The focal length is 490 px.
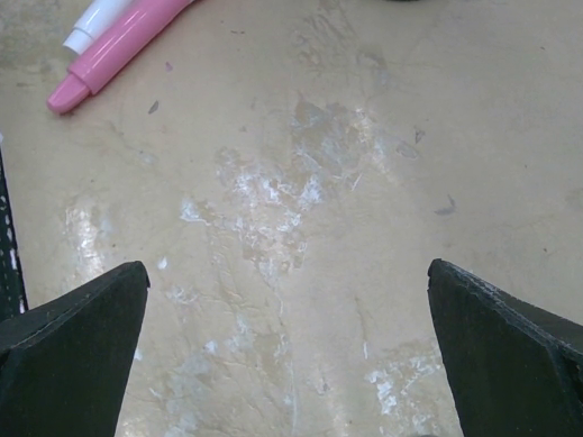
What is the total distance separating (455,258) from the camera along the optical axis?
1.236 ft

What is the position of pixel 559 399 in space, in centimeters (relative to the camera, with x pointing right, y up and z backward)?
(4.2, -2.8, -7.6)

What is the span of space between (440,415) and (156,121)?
0.331 m

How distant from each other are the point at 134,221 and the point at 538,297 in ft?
1.050

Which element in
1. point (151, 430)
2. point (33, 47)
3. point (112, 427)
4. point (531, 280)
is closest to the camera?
point (112, 427)

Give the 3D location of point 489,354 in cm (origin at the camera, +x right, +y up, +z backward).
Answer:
(4.2, -2.9, -10.3)

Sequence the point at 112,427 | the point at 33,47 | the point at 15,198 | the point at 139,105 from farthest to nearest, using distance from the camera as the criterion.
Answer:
1. the point at 33,47
2. the point at 139,105
3. the point at 15,198
4. the point at 112,427

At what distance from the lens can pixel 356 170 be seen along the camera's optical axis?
0.410 m

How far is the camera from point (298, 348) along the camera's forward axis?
0.355 meters

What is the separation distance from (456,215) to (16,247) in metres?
0.357

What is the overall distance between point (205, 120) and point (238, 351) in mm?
204

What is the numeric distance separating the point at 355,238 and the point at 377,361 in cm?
9.4

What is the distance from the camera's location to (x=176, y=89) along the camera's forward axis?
45.0 centimetres

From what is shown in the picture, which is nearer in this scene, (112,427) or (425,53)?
(112,427)

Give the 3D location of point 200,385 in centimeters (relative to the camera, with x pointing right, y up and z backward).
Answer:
(-6.5, -11.9, -34.7)

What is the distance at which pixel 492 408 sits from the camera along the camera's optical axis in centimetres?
10.2

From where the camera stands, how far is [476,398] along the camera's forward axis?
0.363ft

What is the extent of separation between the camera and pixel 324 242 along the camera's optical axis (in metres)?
0.386

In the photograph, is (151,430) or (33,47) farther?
(33,47)

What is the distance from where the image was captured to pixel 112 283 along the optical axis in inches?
4.80

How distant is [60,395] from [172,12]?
1.443 feet

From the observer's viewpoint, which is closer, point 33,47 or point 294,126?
point 294,126

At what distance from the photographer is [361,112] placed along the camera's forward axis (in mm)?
432
